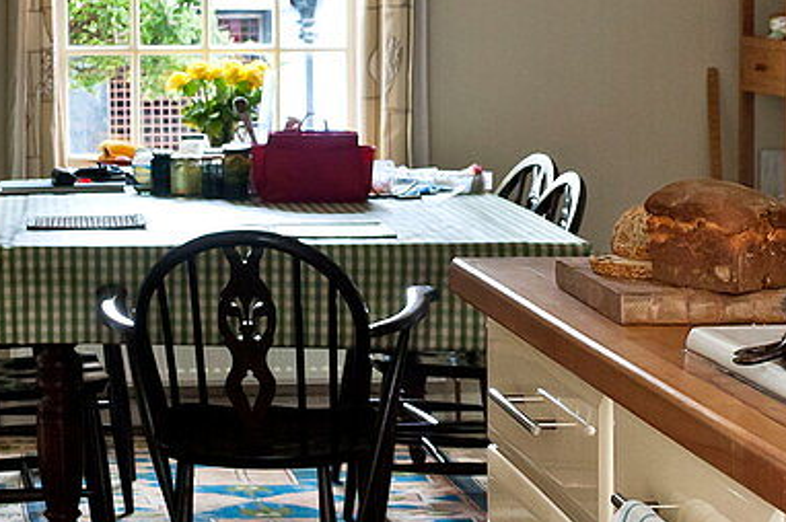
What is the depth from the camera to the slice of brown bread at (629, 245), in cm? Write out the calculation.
Opposite edges: (629, 208), (634, 279)
True size across the view: about 7.9 cm
Size in the image = sqrt((634 - 629)^2 + (279 - 208)^2) = 71 px
Focal length: about 2310 px
Distance = focal length * true size / size in the image = 2310 * 7.9 / 71 = 257.0 cm
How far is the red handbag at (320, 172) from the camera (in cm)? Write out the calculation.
Opposite edges: (250, 167), (373, 167)
True size across the view: about 31.7 cm
Size in the image = 373 - 250 = 123 px
Distance = focal length * true size / size in the image = 2310 * 31.7 / 123 = 595.3 cm
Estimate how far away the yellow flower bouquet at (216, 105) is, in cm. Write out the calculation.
Opposite edges: (168, 86), (264, 86)
True size across the view: about 26.6 cm
Size in the image = 264 - 168 = 96 px
Distance = focal length * true size / size in the image = 2310 * 26.6 / 96 = 640.1 cm
